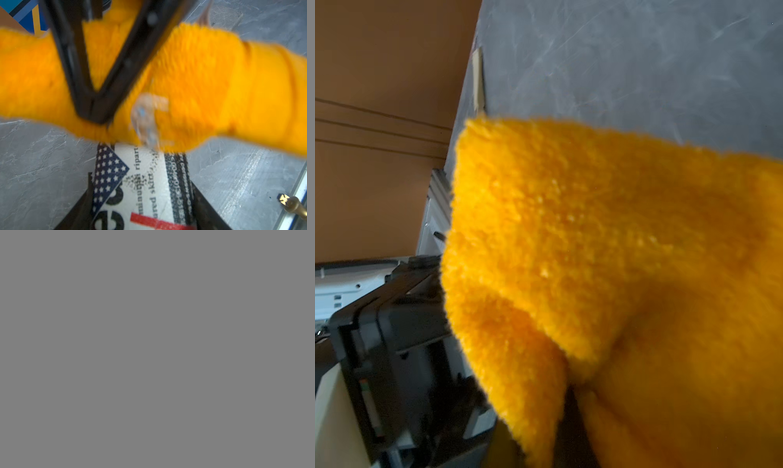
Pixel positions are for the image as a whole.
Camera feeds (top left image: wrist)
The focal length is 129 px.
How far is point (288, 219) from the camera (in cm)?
17.3
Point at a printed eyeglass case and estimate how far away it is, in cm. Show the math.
Pixel: (142, 175)
Opposite edges: (94, 186), (191, 186)
Span in pixels = 191 - 94 = 97 px
Actual span: about 5.5 cm
Distance = focal length * actual span / span in pixels = 129 * 5.5 / 97 = 7.3 cm
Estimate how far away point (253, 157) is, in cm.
20.3
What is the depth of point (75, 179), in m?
0.250
